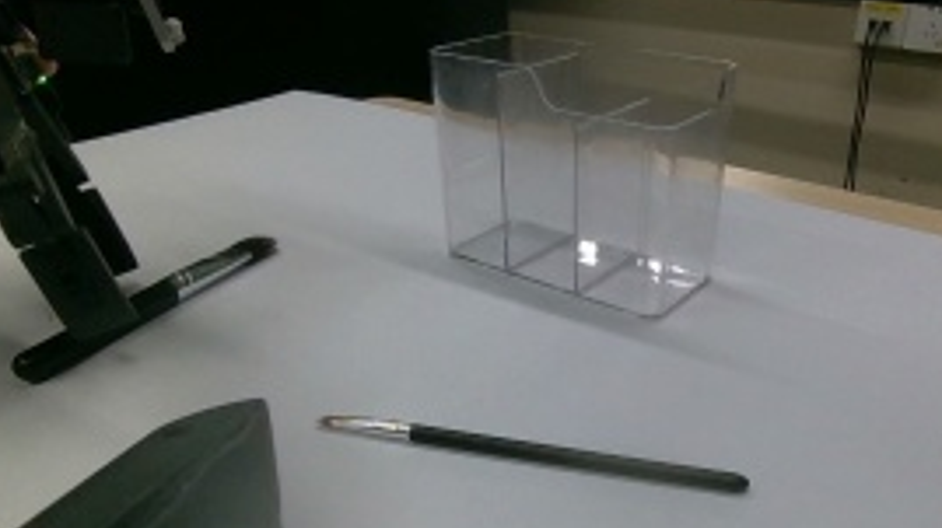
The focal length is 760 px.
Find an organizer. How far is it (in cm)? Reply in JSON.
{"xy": [583, 124], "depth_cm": 30.6}
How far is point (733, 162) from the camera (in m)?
1.613
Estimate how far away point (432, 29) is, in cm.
127.3
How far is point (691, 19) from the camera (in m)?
1.512
